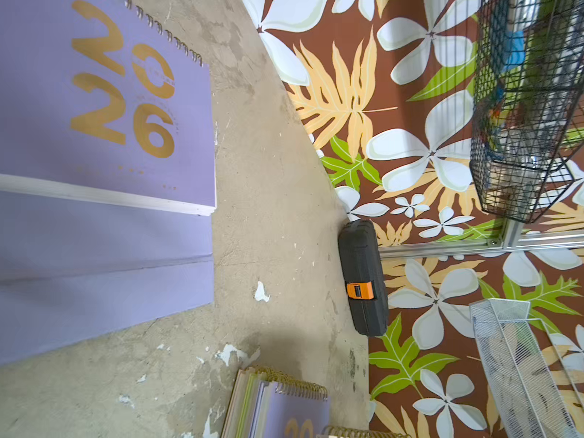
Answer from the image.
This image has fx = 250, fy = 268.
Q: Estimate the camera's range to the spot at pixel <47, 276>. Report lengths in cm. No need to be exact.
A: 12
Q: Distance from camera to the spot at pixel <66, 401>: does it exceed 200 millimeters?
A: Nope.
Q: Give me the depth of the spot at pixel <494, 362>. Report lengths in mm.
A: 600
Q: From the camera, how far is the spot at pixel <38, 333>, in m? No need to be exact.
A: 0.12
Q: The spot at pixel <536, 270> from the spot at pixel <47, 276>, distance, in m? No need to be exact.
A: 0.95
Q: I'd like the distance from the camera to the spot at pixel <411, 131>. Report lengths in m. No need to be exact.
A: 0.51
